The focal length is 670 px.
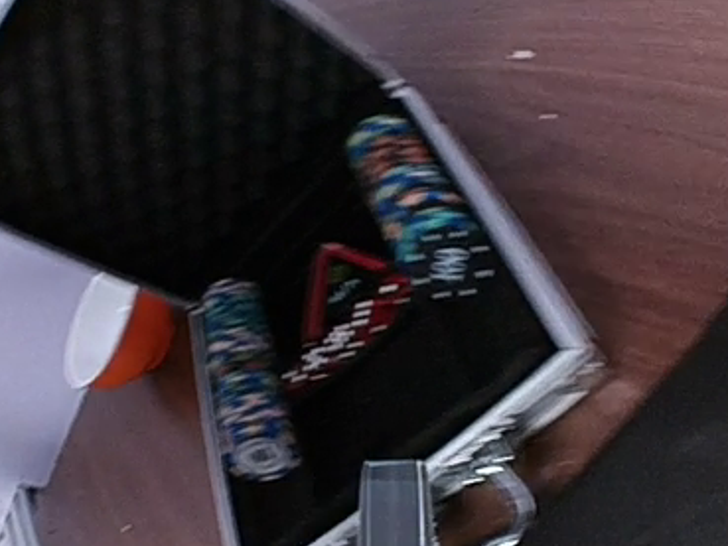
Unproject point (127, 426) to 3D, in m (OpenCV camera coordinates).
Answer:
(-0.201, 0.130, 0.534)

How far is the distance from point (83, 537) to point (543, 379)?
462mm

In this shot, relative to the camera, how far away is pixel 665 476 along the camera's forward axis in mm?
209

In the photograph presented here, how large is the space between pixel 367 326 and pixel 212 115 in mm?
148

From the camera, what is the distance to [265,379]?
362mm

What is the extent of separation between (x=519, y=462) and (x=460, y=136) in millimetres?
190

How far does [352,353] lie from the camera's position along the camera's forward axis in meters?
0.340

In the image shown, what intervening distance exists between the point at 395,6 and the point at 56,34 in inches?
10.97

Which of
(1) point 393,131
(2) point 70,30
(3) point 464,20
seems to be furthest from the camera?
(3) point 464,20

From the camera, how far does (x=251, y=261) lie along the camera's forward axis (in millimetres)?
412

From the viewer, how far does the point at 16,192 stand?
34.8 cm

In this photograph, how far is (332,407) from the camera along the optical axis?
1.146 ft

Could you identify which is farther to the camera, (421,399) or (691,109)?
(421,399)

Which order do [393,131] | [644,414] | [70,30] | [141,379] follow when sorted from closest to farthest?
[644,414]
[70,30]
[393,131]
[141,379]

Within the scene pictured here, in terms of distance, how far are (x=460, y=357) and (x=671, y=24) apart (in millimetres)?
194

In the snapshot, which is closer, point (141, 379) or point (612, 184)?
point (612, 184)

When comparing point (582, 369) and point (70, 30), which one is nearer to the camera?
point (582, 369)

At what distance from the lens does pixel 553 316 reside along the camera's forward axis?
24.2 centimetres

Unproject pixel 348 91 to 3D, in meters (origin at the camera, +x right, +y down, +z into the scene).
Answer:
(-0.010, -0.106, 0.383)

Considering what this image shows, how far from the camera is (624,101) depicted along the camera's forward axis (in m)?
0.296

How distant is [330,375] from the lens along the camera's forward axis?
1.137 ft

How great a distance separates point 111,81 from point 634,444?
0.300 metres

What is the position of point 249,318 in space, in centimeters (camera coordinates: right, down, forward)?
(-6.8, 2.7, 39.4)
